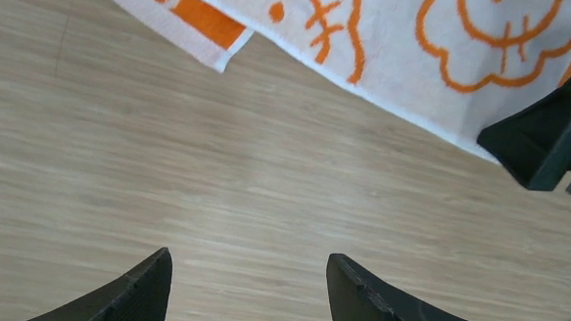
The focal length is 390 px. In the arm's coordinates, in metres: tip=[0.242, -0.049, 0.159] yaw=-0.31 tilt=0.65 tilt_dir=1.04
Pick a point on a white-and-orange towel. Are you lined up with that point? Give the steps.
White-and-orange towel: pixel (452, 53)
Spot straight below the gripper: (221, 190)
Error right in the image ≈ 0.177 m
Error up in the image ≈ 0.103 m
Image right, in the arm's axes = (cos(yaw), sin(yaw)) = (cos(-0.31), sin(-0.31)) = (0.952, -0.305)
Image up, in the arm's axes = (-sin(yaw), cos(yaw)) = (0.305, 0.952)
Move = error right · image right + error up · image up = 0.177 · (0.952, -0.305) + 0.103 · (0.305, 0.952) = (0.200, 0.044) m
Goal = tip + move = (0.242, -0.049) + (0.200, 0.044) = (0.442, -0.005) m
Distance to move = √(0.200² + 0.044²) = 0.205 m
Lined up (within 0.02 m)? 0.205 ≥ 0.02, so no
